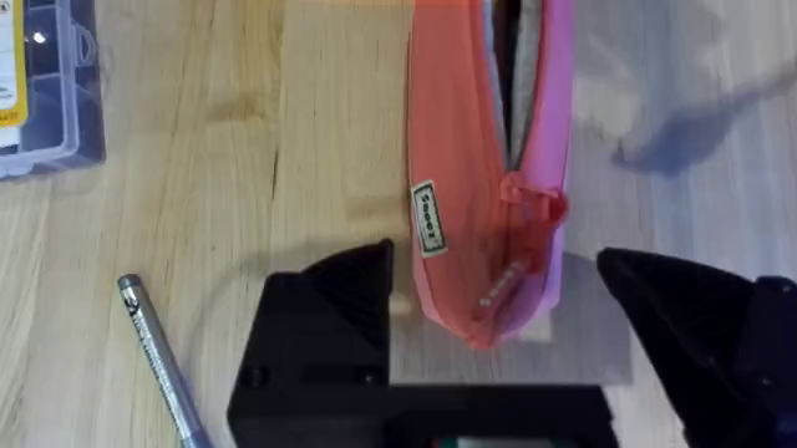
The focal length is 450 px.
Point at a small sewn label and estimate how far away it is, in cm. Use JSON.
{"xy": [425, 203], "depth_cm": 22.1}
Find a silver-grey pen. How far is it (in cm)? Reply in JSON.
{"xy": [156, 347], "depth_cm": 25.7}
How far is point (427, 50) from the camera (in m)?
0.202
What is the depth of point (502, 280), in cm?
19.9
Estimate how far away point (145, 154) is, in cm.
28.3
